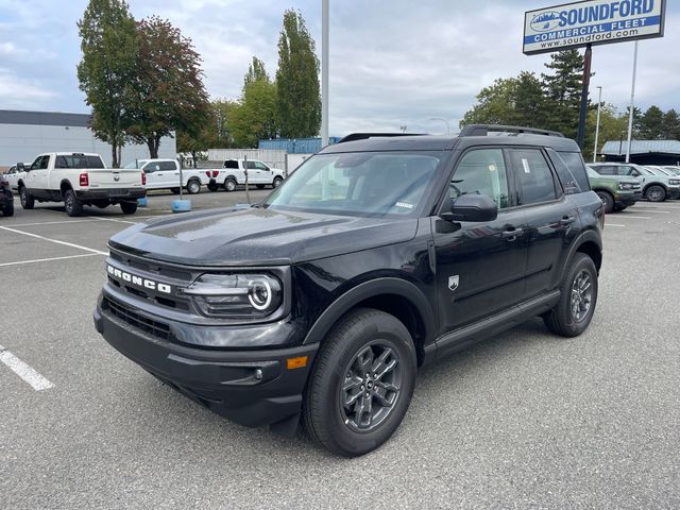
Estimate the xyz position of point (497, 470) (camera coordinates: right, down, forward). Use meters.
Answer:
(0.85, 1.16, 2.83)

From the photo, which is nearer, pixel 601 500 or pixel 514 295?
pixel 601 500

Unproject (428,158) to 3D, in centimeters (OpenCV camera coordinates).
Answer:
(62, -67, 366)

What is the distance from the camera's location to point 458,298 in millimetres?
3494

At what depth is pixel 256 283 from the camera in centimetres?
255

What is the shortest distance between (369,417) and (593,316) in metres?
3.78

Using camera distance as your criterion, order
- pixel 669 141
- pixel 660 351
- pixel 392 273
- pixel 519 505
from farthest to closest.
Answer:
pixel 669 141, pixel 660 351, pixel 392 273, pixel 519 505

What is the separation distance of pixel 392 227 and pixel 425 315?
1.89ft

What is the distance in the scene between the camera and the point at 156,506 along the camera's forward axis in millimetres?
2541

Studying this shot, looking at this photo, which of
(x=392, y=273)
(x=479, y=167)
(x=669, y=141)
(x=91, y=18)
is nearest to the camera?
(x=392, y=273)

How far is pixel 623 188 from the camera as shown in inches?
699

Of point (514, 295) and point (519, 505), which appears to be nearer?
point (519, 505)

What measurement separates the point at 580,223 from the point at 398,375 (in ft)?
8.72

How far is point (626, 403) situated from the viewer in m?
3.62

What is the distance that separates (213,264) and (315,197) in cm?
156

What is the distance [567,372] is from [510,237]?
123cm

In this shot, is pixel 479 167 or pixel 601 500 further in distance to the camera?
pixel 479 167

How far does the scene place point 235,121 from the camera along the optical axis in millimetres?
66938

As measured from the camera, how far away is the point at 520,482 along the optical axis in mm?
2721

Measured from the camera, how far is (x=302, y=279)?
261cm

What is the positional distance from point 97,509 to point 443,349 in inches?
84.2

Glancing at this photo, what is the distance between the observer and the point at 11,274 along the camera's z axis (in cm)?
781

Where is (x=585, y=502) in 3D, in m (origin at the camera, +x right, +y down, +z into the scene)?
(1.20, 1.20, 2.56)
